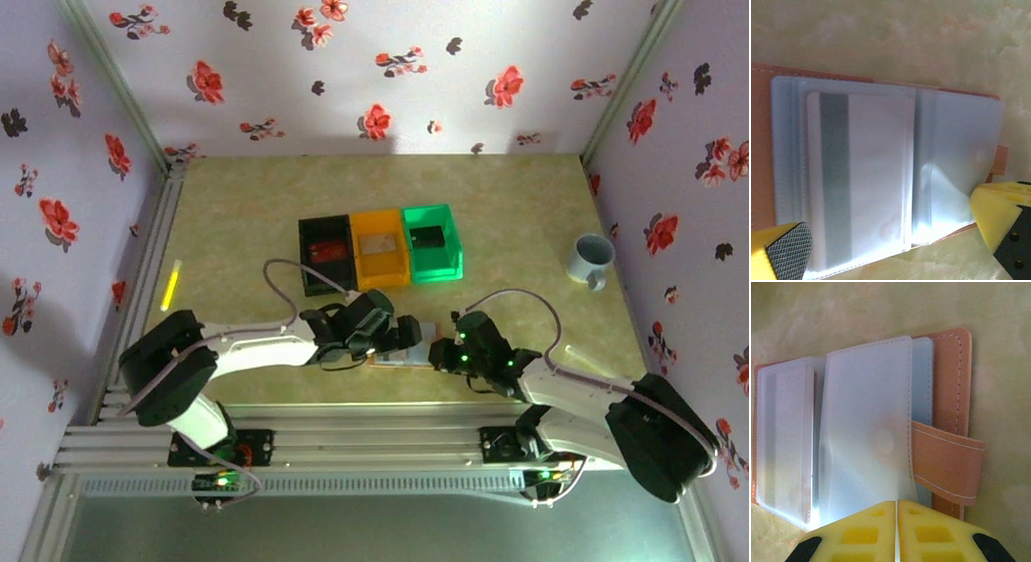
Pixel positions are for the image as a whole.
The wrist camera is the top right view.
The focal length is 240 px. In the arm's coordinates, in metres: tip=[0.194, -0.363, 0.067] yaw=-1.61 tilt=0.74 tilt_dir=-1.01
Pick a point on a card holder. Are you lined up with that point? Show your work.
Card holder: at (753, 158)
Going straight down, the gripper lands at: (880, 193)
Error right in the picture ≈ -0.055 m
Error up in the picture ≈ 0.023 m
Picture right, in the arm's axes = (cos(yaw), sin(yaw)) = (cos(-1.61), sin(-1.61)) = (-0.039, -0.999)
Picture up, in the arm's axes = (-sin(yaw), cos(yaw)) = (0.999, -0.039)
Move = error right × picture right + error up × picture up = -0.055 × (-0.039, -0.999) + 0.023 × (0.999, -0.039) = (0.025, 0.054) m
New position = tip + move = (0.194, -0.363) + (0.025, 0.054) = (0.219, -0.309) m
Distance to move = √(0.025² + 0.054²) = 0.060 m
Lined up (within 0.02 m)? 0.060 ≥ 0.02, so no
